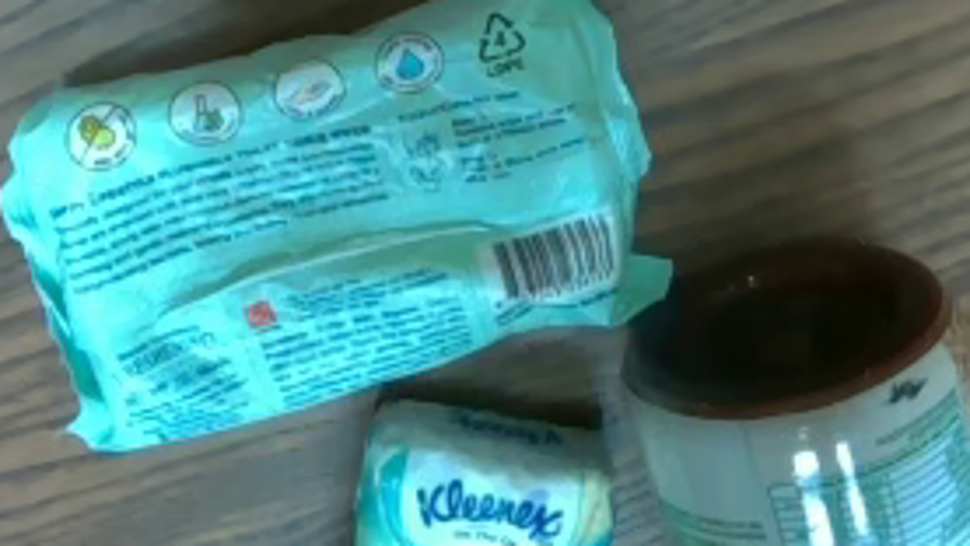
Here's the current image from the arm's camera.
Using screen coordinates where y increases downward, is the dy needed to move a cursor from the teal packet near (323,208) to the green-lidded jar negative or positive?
Positive.
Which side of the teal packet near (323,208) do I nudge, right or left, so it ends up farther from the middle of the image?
Right.
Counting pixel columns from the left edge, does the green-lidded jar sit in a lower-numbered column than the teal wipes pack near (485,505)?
No.
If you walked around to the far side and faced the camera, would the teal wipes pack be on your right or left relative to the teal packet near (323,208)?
Left.
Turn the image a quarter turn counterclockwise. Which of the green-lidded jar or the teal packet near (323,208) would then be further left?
The teal packet.
